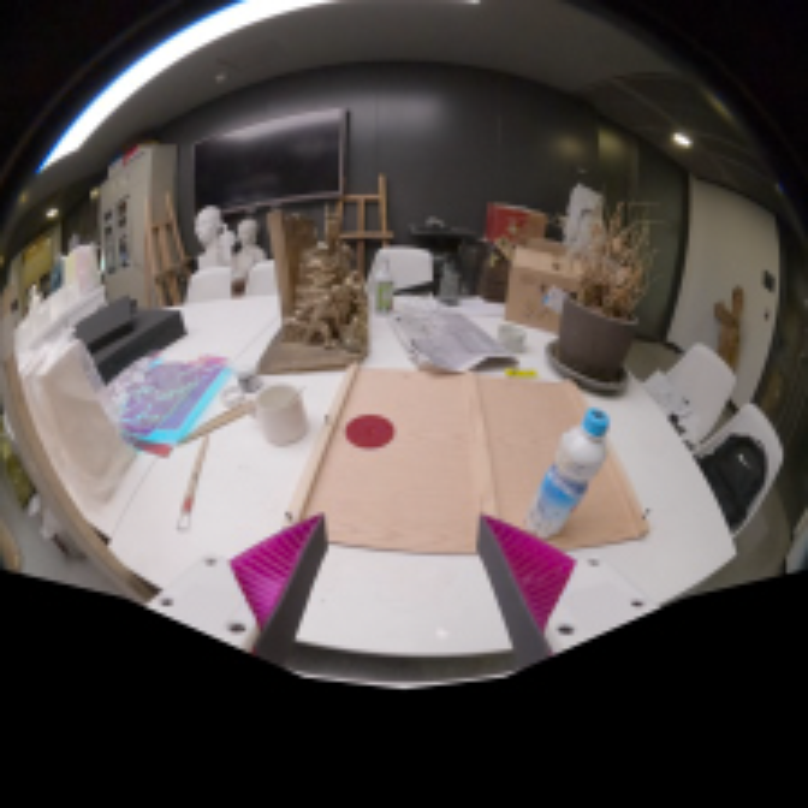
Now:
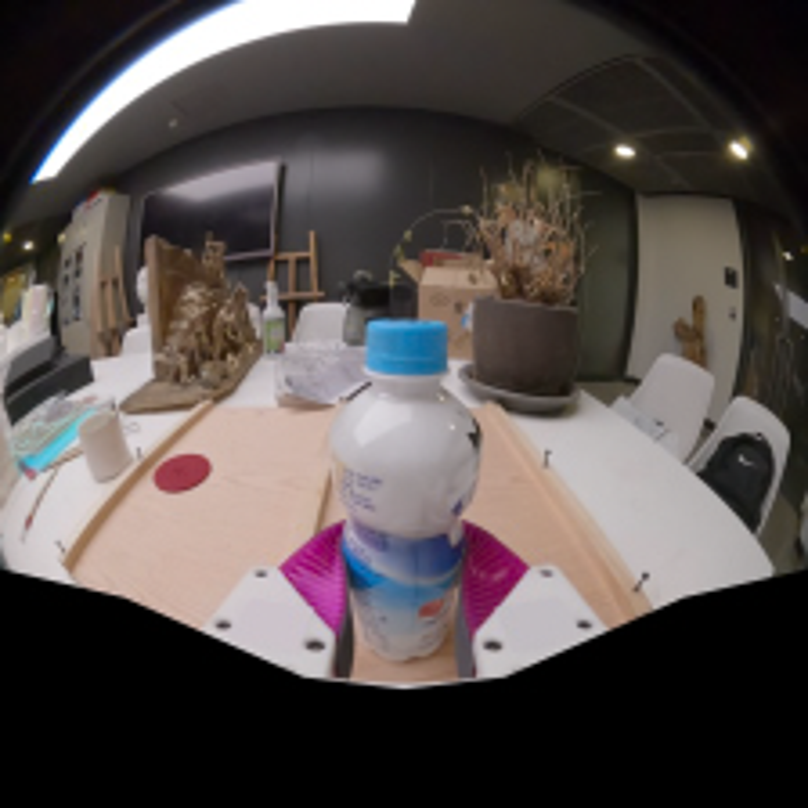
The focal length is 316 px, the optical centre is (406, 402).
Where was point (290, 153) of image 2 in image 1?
[353, 100]
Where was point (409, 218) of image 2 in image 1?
[476, 167]
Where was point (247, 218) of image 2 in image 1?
[312, 161]
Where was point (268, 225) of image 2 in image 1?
[336, 169]
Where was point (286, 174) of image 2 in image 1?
[351, 121]
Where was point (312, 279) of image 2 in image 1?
[381, 220]
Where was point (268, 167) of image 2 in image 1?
[333, 114]
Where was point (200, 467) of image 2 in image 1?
[383, 426]
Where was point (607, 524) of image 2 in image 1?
[634, 479]
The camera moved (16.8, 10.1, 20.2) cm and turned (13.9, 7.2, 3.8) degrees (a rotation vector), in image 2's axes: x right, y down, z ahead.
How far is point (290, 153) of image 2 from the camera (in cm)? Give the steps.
In image 1: (353, 100)
Lens distortion: too large to triangulate
Depth ~ 188.9 cm
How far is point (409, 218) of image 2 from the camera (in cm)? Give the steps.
In image 1: (476, 167)
Lens distortion: too large to triangulate
Depth ~ 226.2 cm
